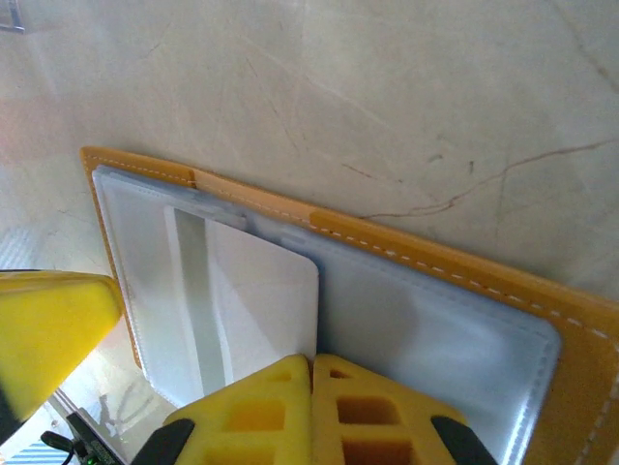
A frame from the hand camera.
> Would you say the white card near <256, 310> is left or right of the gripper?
Looks like left.
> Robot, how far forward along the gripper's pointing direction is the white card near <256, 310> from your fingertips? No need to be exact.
Something like 1 centimeter.
